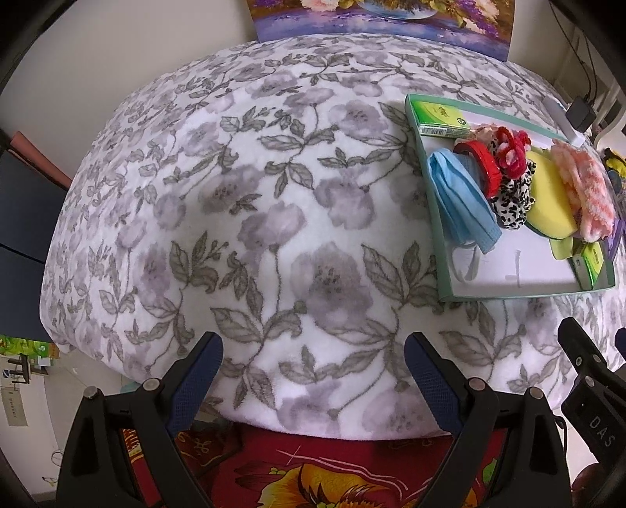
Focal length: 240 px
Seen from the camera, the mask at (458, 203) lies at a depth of 16 centimeters.
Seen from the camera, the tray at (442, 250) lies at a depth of 16 centimeters.
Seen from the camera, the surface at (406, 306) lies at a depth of 18 centimeters.
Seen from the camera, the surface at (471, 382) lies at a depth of 6 centimeters.
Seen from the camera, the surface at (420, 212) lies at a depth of 20 centimeters.
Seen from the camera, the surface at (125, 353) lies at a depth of 21 centimeters.
